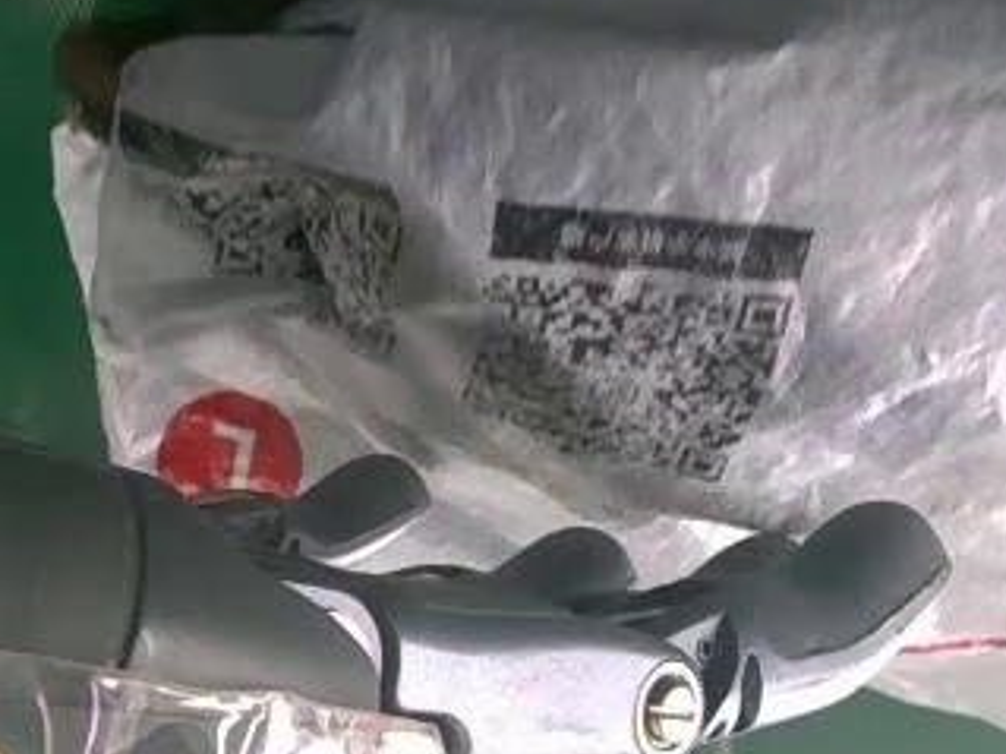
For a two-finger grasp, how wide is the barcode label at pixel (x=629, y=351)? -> 1.8 cm
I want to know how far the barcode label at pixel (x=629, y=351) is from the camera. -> 8.6 cm
